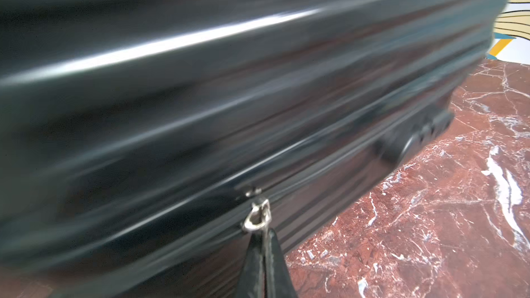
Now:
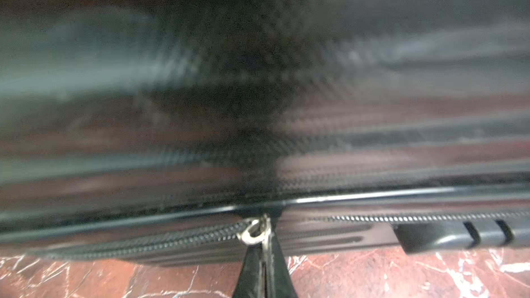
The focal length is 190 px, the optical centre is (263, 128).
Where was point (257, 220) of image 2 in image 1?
moved
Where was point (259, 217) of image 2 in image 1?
moved
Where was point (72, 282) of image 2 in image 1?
out of view
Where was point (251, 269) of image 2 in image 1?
on the gripper
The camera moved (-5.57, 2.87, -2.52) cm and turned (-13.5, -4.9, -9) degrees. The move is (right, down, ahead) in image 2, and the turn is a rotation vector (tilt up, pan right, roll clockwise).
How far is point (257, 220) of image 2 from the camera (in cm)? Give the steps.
Match in image 1: it moved, so can't triangulate
Estimated depth ~ 8.3 cm
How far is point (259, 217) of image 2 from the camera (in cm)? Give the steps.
Match in image 1: it moved, so can't triangulate
Estimated depth ~ 8.3 cm
